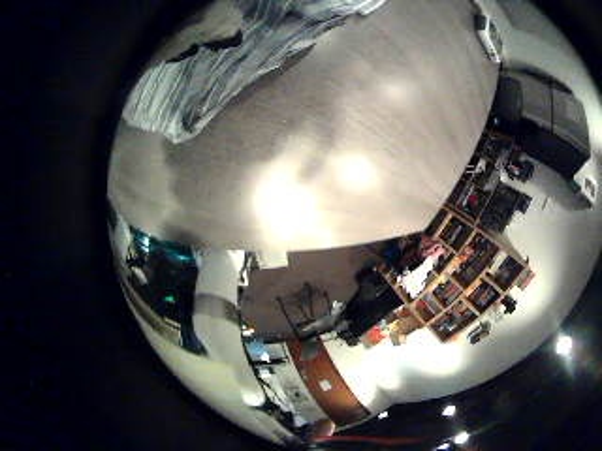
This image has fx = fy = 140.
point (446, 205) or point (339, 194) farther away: point (446, 205)
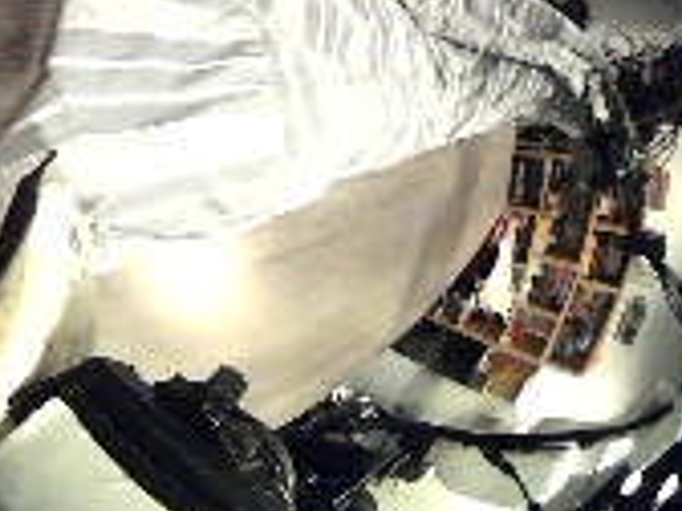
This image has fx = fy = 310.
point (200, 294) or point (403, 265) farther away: point (403, 265)
